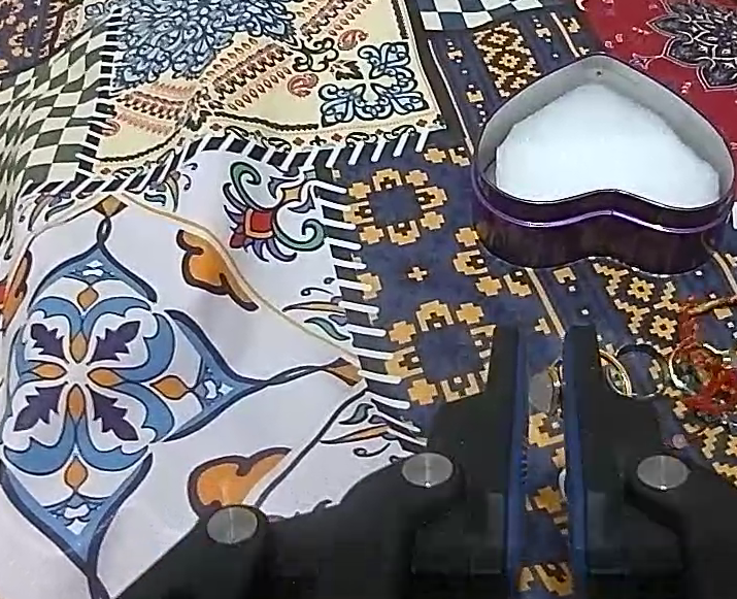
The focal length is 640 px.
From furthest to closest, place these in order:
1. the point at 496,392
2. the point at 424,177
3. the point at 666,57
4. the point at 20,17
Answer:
the point at 20,17 > the point at 666,57 > the point at 424,177 > the point at 496,392

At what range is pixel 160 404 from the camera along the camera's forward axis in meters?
0.191

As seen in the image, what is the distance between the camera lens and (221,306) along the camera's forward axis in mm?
216

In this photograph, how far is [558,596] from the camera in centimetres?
15.1

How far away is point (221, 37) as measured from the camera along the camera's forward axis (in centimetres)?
30.3

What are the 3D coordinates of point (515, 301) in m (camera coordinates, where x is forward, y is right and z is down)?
(0.225, 0.053, 0.001)

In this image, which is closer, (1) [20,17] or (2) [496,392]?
(2) [496,392]

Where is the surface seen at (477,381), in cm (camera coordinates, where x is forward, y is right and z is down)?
(20.8, 3.5, 2.8)

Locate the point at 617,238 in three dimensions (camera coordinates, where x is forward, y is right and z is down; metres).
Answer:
(0.218, 0.090, -0.021)

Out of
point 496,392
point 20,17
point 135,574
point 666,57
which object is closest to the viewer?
point 496,392

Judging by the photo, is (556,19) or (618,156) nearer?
(618,156)

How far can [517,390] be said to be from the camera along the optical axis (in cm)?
10.3

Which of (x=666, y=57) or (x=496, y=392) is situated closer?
(x=496, y=392)

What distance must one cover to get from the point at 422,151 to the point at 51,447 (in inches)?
7.66

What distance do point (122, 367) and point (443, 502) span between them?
13.8 centimetres

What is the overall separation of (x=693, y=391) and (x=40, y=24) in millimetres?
484

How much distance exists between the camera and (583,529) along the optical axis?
75 millimetres

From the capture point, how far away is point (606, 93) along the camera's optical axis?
25.1 centimetres

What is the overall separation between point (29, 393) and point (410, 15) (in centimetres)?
26.4

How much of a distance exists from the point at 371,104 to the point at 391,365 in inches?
5.41

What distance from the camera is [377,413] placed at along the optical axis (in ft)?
0.648

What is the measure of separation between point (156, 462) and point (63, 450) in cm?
3.0

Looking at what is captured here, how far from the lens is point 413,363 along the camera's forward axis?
21.4cm
